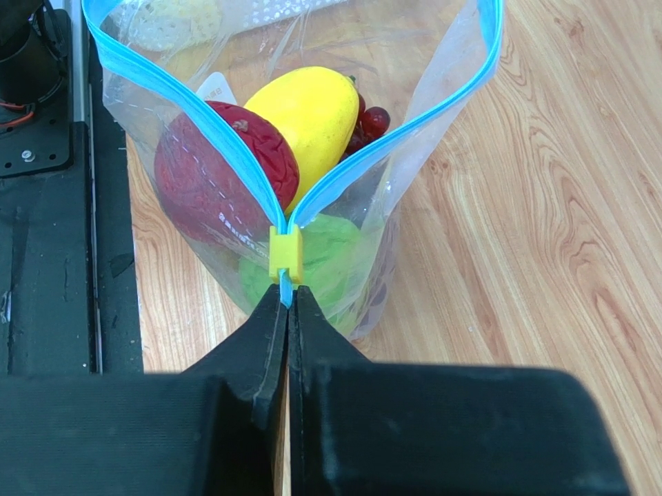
Prompt: How far is the yellow slider at (285, 253) from where the picture was taken (meters)?
Response: 0.123

Prompt: What distance separates the food at (307, 103) from the camera (meters)?
Response: 0.241

Prompt: Tell me how far into the scene the zipper at (228, 143) sits, measured from the camera. Use meters.
Response: 0.129

